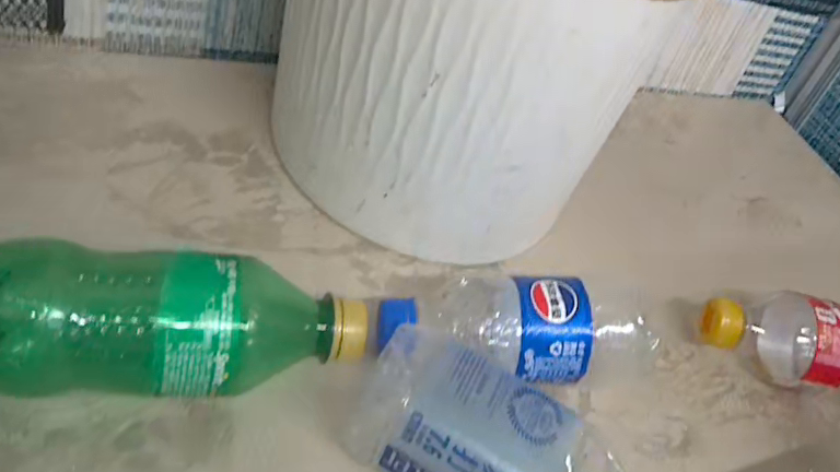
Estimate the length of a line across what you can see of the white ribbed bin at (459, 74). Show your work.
Real size ≈ 19.9 cm
Opposite edges: (287, 3), (595, 154)
Size in pixels = √((595 - 287)² + (154 - 3)²) = 343 px
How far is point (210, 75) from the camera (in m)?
0.522
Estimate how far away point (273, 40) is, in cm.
58.0
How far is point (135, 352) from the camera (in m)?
0.302
